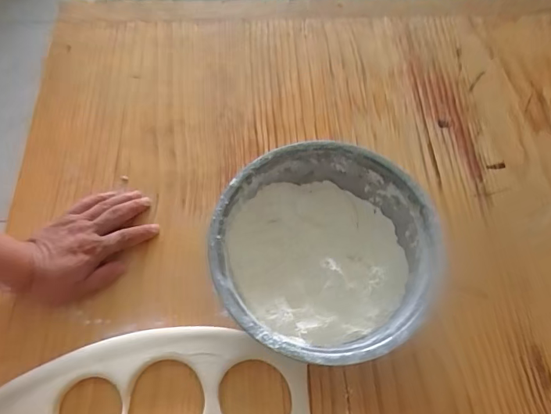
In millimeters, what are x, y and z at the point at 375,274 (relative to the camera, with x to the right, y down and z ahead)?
(99, 66, 429)

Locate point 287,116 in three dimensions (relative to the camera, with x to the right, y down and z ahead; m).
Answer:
(0.016, -0.119, 0.567)

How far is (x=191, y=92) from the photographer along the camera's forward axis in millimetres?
555

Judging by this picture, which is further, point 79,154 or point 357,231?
point 79,154

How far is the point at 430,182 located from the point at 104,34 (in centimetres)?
48.8

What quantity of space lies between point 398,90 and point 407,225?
0.683 ft

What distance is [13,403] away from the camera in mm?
406

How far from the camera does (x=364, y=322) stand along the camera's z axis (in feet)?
1.378

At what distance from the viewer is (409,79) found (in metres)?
0.572

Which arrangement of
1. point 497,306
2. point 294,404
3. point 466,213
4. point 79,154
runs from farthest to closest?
point 79,154, point 466,213, point 497,306, point 294,404

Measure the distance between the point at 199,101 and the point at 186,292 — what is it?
0.246m

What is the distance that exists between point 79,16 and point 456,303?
2.063 feet

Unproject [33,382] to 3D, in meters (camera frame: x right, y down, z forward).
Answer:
(-0.230, 0.167, 0.412)

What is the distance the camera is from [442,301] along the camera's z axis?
453 millimetres

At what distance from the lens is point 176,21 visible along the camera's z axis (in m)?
0.604

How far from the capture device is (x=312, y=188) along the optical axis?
0.489m

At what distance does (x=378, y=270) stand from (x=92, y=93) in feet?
1.479

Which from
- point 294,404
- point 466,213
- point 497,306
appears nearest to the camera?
point 294,404

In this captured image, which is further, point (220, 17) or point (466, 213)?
point (220, 17)

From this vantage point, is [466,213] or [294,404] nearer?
[294,404]

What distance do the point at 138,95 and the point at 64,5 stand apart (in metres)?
0.225

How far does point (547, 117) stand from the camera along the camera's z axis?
21.90 inches

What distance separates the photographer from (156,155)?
54.3cm
